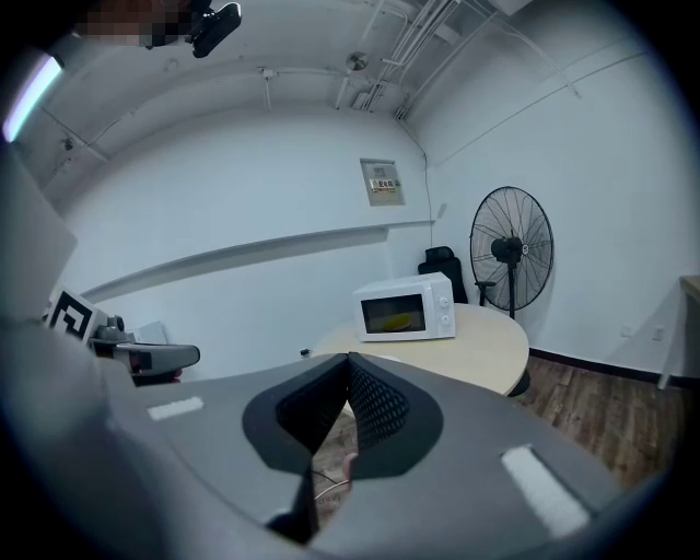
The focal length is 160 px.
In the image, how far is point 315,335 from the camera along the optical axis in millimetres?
1525

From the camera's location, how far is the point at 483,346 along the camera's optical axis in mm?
491

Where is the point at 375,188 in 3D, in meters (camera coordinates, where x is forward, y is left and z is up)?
(1.621, -0.266, 0.906)

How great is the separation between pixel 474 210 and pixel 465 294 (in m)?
0.914

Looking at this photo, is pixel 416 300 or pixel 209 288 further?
pixel 209 288

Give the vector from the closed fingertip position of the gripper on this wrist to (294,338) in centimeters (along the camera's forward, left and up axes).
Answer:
(135.9, 52.3, -55.8)

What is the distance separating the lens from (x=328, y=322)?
61.65 inches

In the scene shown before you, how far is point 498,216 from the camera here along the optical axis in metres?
0.847

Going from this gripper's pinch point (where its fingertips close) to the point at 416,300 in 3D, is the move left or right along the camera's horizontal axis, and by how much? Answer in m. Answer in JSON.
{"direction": "right", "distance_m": 0.279}

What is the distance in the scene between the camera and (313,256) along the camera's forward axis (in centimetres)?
153.3

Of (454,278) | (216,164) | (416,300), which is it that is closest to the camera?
(416,300)

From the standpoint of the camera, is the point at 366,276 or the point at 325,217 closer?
the point at 325,217

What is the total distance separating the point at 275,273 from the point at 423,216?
171.4 centimetres

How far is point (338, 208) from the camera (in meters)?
1.463

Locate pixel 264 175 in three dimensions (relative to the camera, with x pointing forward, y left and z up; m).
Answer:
(1.258, 0.778, 0.891)

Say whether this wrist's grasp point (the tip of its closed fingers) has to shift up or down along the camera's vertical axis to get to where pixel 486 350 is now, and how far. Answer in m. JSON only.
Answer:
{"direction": "down", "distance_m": 0.221}

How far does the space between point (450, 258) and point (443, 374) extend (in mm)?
1574

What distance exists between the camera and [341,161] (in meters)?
1.477

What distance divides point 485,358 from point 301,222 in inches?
58.03

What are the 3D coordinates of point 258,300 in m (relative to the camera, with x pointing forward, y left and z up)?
(1.375, 0.833, -0.235)

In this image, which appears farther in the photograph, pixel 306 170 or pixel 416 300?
pixel 306 170

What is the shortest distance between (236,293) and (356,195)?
1452 mm

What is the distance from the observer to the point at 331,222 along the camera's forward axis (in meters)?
1.440

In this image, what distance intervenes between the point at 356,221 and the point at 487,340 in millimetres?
1343

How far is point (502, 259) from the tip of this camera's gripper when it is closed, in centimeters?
127.9

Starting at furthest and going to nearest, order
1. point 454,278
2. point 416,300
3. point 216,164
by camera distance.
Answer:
point 454,278
point 216,164
point 416,300

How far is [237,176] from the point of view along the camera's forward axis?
1.185m
